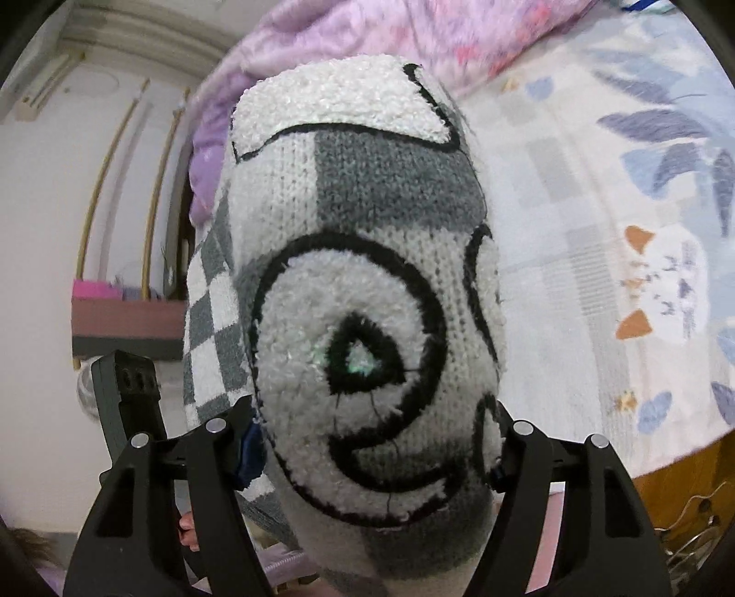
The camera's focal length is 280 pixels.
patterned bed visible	yes
